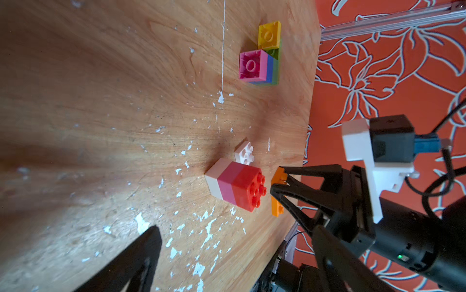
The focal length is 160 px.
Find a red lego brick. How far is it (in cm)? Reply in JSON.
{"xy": [248, 187], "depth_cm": 15.8}
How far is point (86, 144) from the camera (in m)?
0.098
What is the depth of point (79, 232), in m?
0.101
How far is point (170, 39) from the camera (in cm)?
13.3
